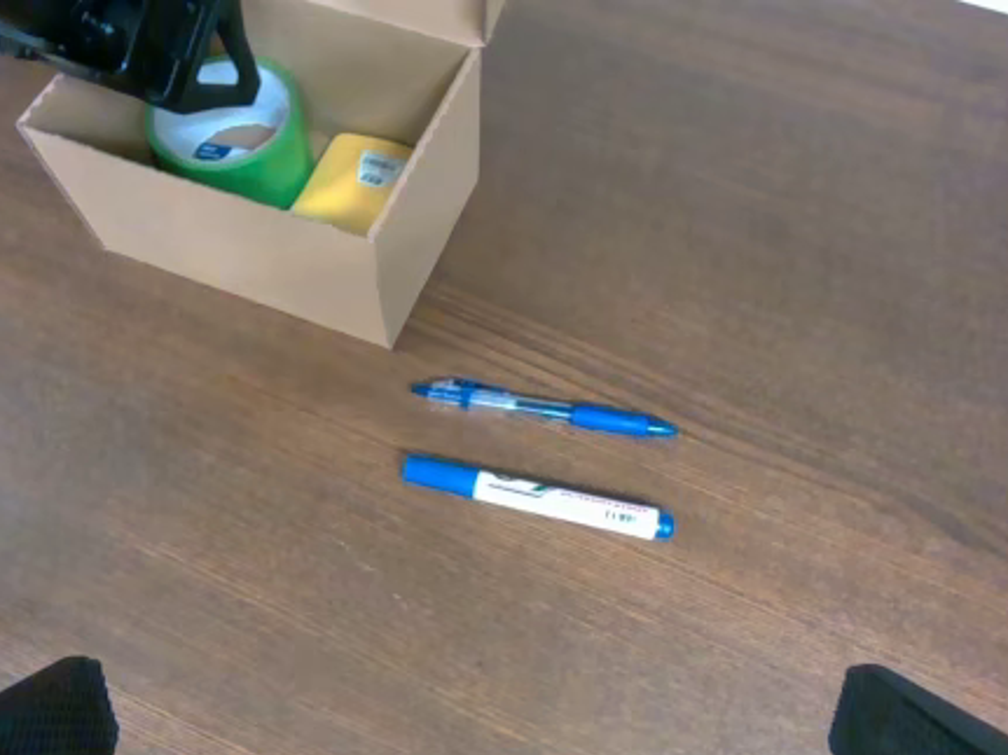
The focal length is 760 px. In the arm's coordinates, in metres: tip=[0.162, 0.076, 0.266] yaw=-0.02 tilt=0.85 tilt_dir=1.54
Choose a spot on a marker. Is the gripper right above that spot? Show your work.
Marker: pixel (639, 522)
Where the gripper would land: (467, 743)
Error right in the image ≈ 0.084 m
Error up in the image ≈ 0.102 m
Image right, in the arm's axes = (cos(yaw), sin(yaw)) = (cos(-0.02), sin(-0.02)) = (1.000, -0.020)
Image up, in the arm's axes = (-sin(yaw), cos(yaw)) = (0.020, 1.000)
Move = error right · image right + error up · image up = 0.084 · (1.000, -0.020) + 0.102 · (0.020, 1.000) = (0.086, 0.100) m
Goal = tip + move = (0.162, 0.076) + (0.086, 0.100) = (0.248, 0.176) m
Length of the move = √(0.086² + 0.100²) = 0.132 m
Lined up (within 0.02 m)? 0.132 ≥ 0.02, so no
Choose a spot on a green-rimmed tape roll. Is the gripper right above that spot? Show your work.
Green-rimmed tape roll: pixel (192, 139)
Where the gripper would land: (467, 743)
Error right in the image ≈ -0.162 m
Error up in the image ≈ 0.318 m
Image right, in the arm's axes = (cos(yaw), sin(yaw)) = (cos(-0.02), sin(-0.02)) = (1.000, -0.020)
Image up, in the arm's axes = (-sin(yaw), cos(yaw)) = (0.020, 1.000)
Move = error right · image right + error up · image up = -0.162 · (1.000, -0.020) + 0.318 · (0.020, 1.000) = (-0.156, 0.321) m
Goal = tip + move = (0.162, 0.076) + (-0.156, 0.321) = (0.006, 0.397) m
Length of the move = √((-0.156)² + 0.321²) = 0.357 m
Lined up (within 0.02 m)? 0.357 ≥ 0.02, so no
